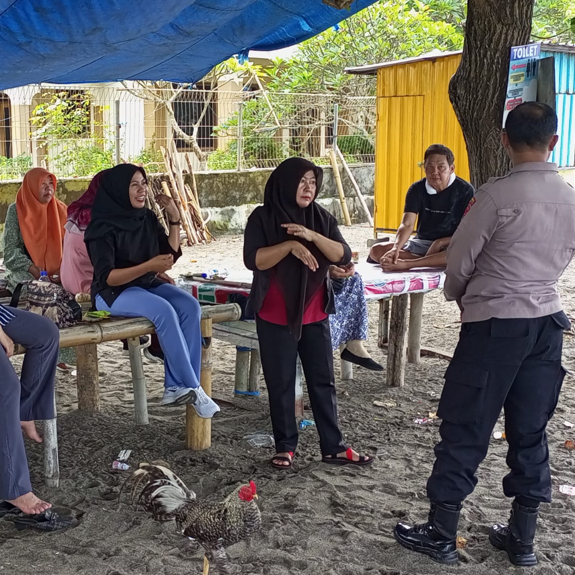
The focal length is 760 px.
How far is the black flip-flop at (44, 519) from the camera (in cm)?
375.2
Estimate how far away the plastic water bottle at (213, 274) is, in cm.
609.4
